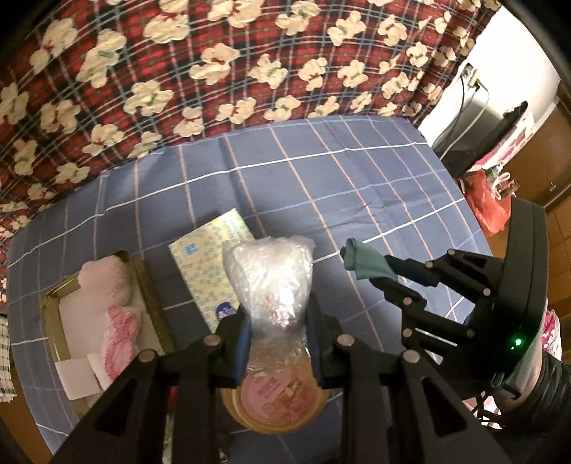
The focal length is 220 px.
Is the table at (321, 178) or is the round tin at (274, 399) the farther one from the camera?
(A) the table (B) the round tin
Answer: (A)
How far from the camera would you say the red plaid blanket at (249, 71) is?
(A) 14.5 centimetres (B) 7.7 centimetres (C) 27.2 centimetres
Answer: (C)
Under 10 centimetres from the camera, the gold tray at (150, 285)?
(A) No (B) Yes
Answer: (A)
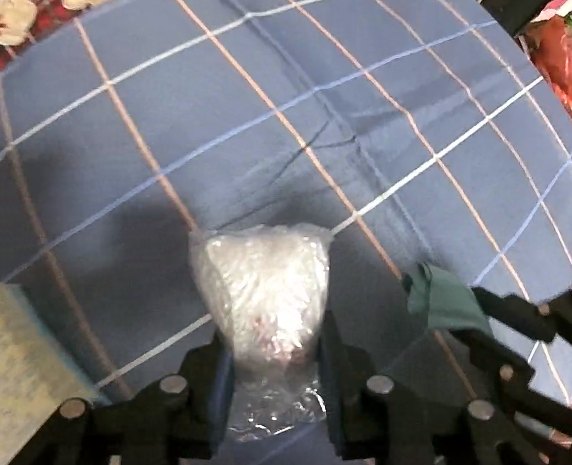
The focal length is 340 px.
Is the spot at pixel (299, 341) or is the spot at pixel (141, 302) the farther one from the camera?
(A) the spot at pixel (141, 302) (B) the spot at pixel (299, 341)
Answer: (A)
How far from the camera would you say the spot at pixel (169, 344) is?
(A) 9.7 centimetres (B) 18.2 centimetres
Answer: (B)
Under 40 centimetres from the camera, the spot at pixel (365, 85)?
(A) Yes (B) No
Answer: (A)
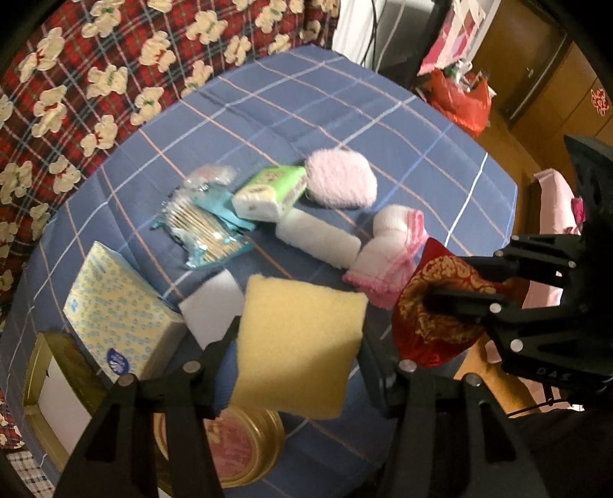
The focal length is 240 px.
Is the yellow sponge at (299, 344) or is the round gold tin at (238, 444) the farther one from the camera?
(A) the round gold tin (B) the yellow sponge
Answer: (A)
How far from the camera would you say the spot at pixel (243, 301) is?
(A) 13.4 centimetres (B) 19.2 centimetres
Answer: (B)
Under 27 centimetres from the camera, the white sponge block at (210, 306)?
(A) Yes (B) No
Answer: (A)
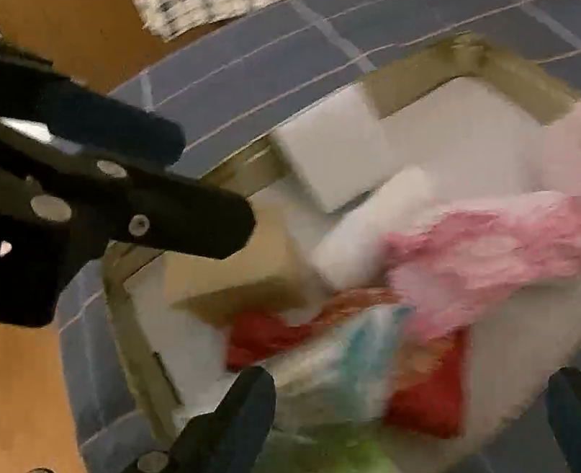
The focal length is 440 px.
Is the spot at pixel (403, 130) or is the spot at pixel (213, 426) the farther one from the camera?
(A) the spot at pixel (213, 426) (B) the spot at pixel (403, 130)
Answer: (B)
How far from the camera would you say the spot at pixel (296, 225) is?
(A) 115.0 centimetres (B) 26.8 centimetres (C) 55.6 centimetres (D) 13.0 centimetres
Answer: (B)
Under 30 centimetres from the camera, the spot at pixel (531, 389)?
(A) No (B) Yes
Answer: (B)
